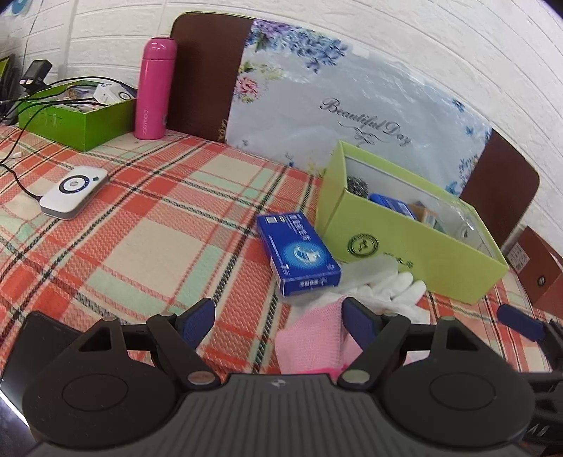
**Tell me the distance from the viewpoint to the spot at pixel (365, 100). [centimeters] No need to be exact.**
It's 38 centimeters away.

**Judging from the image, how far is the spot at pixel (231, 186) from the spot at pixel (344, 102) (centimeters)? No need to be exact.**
Around 24 centimeters, point to point.

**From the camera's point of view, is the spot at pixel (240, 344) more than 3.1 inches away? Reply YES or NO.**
YES

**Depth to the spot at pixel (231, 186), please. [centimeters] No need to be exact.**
35 centimeters.

